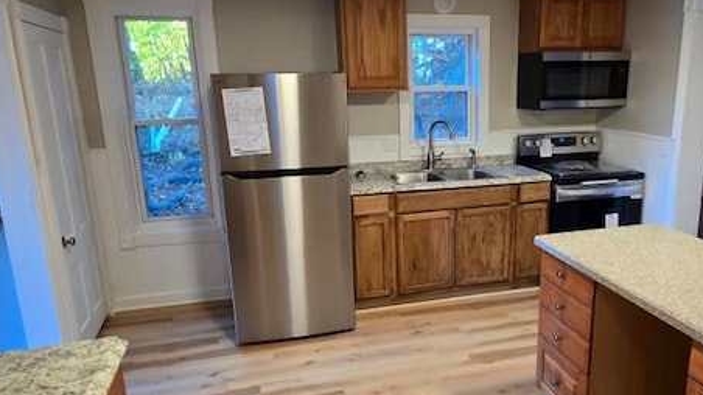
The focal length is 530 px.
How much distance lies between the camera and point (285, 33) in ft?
12.8

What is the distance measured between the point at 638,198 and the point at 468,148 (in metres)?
1.40

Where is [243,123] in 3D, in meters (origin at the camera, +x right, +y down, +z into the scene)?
(-0.60, -0.42, 3.13)

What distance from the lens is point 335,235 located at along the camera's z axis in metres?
3.37

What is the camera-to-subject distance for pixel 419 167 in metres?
4.26

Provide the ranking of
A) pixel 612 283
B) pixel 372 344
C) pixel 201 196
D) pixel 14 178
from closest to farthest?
pixel 612 283, pixel 14 178, pixel 372 344, pixel 201 196

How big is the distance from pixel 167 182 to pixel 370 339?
1.87 meters

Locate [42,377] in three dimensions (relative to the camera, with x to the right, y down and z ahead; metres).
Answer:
(-0.81, 0.48, 1.50)

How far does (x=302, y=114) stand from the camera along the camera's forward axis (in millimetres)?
3177

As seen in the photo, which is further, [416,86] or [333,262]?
[416,86]

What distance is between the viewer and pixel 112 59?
3742mm

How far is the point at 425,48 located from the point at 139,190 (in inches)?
93.7

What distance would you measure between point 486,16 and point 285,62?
1606 mm

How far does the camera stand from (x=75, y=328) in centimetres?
317

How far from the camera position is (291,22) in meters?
3.89

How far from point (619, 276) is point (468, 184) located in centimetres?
194

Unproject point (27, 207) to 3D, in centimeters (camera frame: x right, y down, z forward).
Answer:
(-158, 5, 281)

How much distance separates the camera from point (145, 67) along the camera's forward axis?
3845mm

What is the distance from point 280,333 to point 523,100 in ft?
8.58

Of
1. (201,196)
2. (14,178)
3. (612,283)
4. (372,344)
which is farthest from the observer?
(201,196)

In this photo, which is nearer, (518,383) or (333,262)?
(518,383)

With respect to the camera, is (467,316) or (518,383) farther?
(467,316)

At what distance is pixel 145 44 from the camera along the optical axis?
3821 mm
